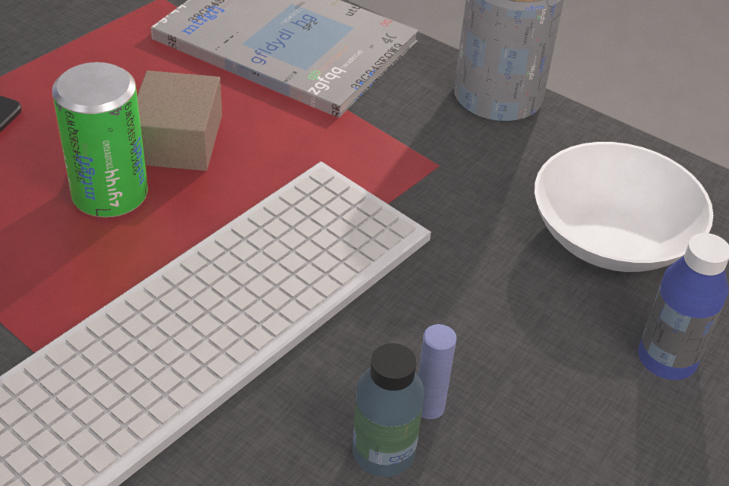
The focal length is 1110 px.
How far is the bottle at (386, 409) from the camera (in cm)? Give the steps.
Physical size ≈ 4.4 cm
Endpoints: (355, 406), (420, 413)
Apparent size = sqrt((420 - 355)^2 + (413 - 406)^2) = 65 px
Distance from the camera = focal length * physical size / apparent size = 1110 * 4.4 / 65 = 75.1 cm
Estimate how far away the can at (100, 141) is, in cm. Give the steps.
Physical size ≈ 13.1 cm
Endpoints: (91, 63), (109, 216)
Apparent size = sqrt((109 - 91)^2 + (216 - 63)^2) = 154 px
Distance from the camera = focal length * physical size / apparent size = 1110 * 13.1 / 154 = 94.4 cm
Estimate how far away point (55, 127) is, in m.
1.04
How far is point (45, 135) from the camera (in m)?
1.03
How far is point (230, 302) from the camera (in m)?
0.88
